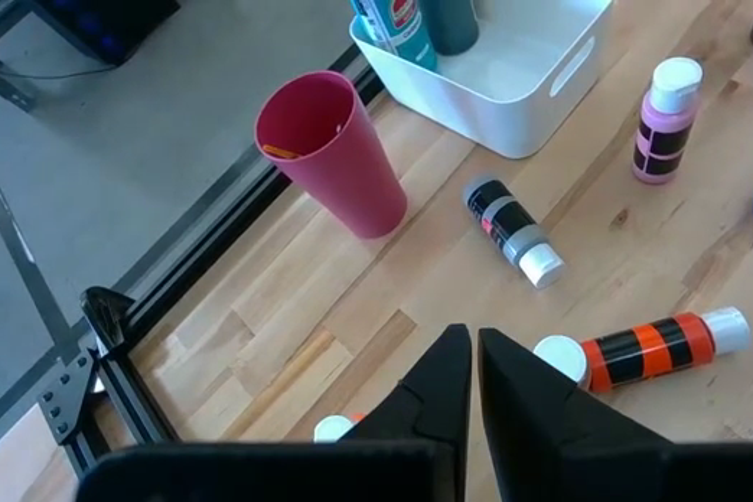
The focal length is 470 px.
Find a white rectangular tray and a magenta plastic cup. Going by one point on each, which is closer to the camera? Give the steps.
White rectangular tray: pixel (501, 75), depth ≈ 44.5 cm
Magenta plastic cup: pixel (333, 152), depth ≈ 30.4 cm
Depths: 30.4 < 44.5
Closer: magenta plastic cup
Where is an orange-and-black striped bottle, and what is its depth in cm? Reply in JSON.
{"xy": [654, 348], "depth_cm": 28.3}
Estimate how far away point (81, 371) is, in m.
0.416
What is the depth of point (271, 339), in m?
0.402
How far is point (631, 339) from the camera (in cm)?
29.0
